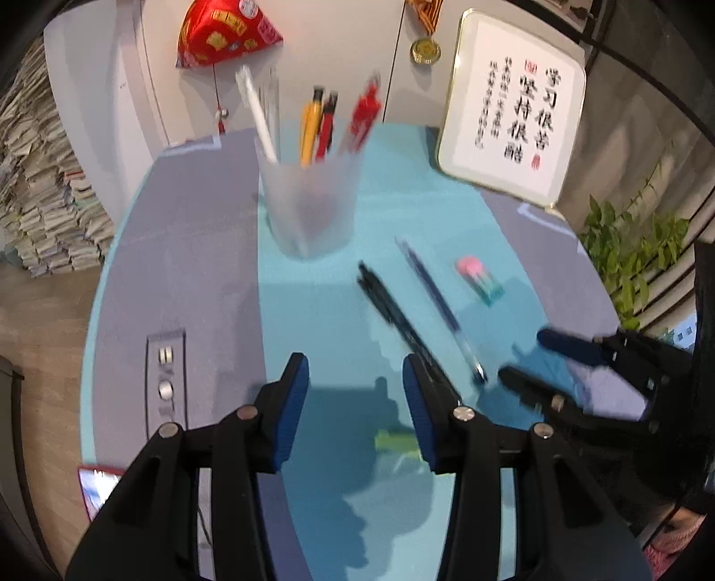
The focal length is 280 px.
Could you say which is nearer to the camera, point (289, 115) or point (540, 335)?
point (540, 335)

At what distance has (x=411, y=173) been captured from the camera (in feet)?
0.981

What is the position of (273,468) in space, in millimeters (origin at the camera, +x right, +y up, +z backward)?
(-24, -50, -63)

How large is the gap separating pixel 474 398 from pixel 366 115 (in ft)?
0.645

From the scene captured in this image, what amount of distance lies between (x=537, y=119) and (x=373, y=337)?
335 mm

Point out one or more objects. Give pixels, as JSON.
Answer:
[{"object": "red pyramid-shaped ornament", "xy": [225, 31]}, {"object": "medal", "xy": [425, 48]}]

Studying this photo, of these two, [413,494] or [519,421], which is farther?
[519,421]

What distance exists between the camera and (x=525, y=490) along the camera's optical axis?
5.0 cm

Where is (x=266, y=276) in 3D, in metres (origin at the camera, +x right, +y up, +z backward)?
(-0.074, 0.012, -0.209)

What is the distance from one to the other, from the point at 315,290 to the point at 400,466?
14.0cm

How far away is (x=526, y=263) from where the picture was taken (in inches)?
9.84

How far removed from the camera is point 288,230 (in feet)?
0.633

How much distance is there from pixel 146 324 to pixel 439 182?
1.095 ft

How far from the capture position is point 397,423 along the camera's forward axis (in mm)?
164

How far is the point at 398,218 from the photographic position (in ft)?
0.843

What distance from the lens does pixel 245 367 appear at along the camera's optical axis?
0.171 m

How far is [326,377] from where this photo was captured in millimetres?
175

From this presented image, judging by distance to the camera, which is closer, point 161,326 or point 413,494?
point 413,494
